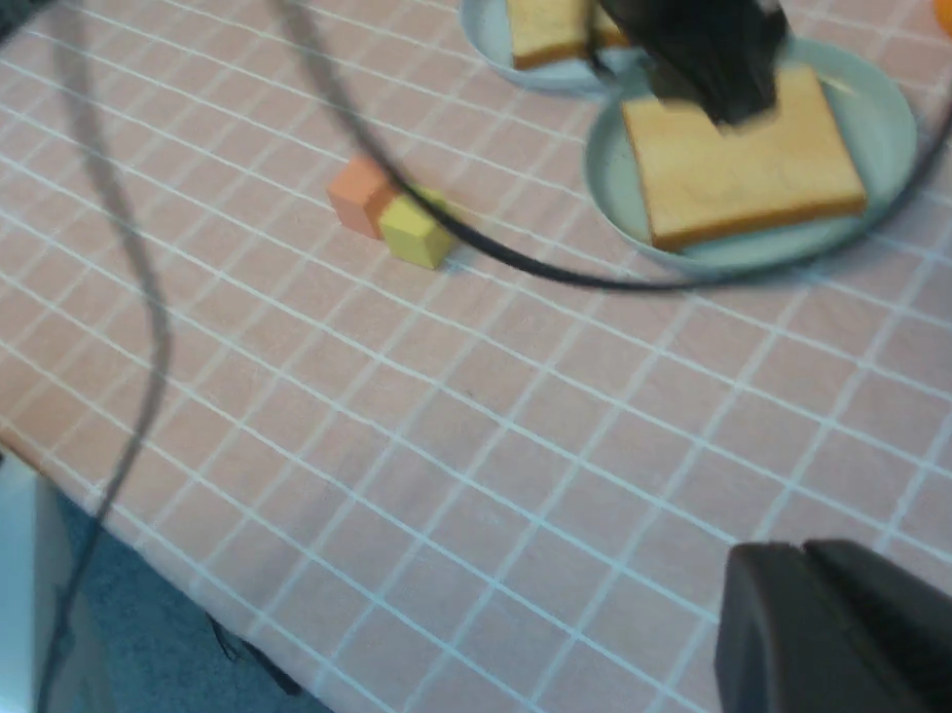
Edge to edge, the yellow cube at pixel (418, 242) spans 4.8 cm.
